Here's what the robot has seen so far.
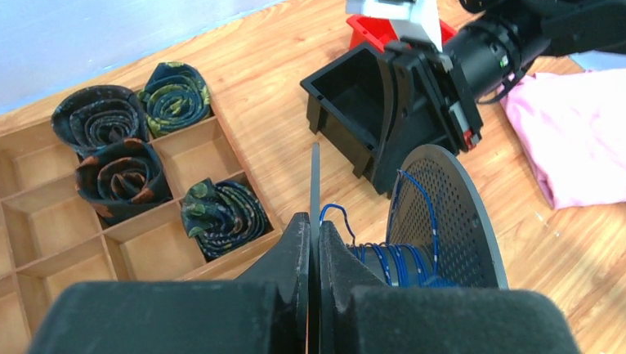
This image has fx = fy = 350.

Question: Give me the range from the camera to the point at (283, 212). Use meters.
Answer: approx. 0.454 m

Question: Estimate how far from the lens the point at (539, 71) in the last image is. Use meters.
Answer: approx. 0.600 m

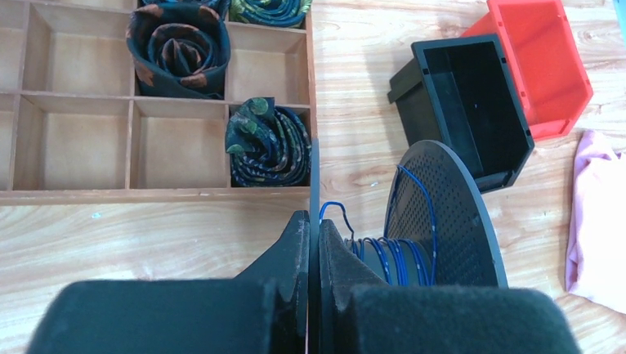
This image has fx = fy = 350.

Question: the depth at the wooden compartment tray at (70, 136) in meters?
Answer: approx. 0.336 m

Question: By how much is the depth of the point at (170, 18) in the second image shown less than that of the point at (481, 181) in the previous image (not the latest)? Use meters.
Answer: 0.176 m

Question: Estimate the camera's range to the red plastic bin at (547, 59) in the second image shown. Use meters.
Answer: approx. 0.478 m

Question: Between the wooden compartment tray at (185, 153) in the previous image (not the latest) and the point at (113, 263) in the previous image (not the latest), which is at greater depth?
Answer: the wooden compartment tray at (185, 153) in the previous image (not the latest)

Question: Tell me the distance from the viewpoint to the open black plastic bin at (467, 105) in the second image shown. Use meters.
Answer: approx. 0.467 m

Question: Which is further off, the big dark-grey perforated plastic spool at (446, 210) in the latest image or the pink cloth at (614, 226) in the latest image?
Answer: the pink cloth

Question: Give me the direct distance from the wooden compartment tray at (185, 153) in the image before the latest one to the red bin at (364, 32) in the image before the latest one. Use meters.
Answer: approx. 0.297 m

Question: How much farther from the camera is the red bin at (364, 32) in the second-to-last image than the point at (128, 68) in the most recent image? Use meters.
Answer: 0.133 m

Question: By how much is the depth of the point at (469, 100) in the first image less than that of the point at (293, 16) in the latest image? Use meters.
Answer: 0.097 m

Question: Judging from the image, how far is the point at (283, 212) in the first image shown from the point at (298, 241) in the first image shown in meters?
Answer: approx. 0.346 m

